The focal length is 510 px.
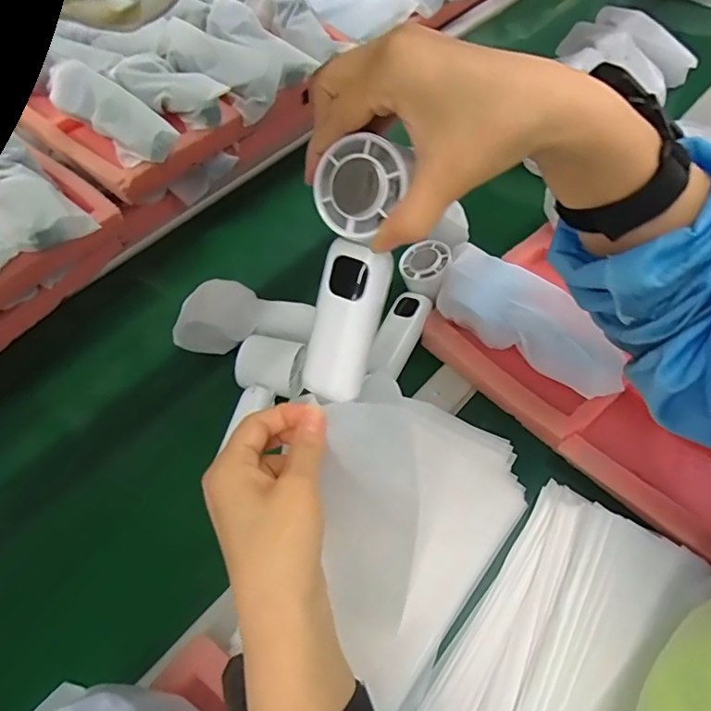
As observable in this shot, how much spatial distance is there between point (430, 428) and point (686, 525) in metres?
0.20

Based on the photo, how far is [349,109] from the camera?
0.25 meters

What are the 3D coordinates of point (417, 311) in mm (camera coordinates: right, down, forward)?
(62, -44, 507)

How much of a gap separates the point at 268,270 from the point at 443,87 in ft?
1.65

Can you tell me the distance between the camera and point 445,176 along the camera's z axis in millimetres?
245

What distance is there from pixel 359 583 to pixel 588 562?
0.16 m

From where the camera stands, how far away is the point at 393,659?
1.178 ft

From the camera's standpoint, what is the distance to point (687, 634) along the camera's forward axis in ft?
0.90

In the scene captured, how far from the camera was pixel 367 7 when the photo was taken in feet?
2.60

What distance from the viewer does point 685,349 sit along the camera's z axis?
12.43 inches

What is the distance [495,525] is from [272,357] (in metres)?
0.25

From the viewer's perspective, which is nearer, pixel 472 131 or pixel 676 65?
pixel 472 131

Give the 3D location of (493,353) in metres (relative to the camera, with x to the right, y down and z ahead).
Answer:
(0.130, -0.002, 0.479)

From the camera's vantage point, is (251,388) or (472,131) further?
(251,388)

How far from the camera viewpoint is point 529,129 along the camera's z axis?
236 mm

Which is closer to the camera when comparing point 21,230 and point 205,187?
point 21,230

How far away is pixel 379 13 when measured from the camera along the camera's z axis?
2.621 feet

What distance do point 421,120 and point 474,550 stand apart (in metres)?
0.32

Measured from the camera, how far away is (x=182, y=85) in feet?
1.98

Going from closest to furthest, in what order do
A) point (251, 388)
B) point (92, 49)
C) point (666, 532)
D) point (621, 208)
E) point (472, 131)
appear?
point (472, 131)
point (621, 208)
point (666, 532)
point (251, 388)
point (92, 49)

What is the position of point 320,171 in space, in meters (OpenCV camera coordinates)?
(-0.019, -0.100, 0.278)

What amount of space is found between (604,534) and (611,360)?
0.14 metres

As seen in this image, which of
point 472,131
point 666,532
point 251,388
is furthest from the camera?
point 251,388
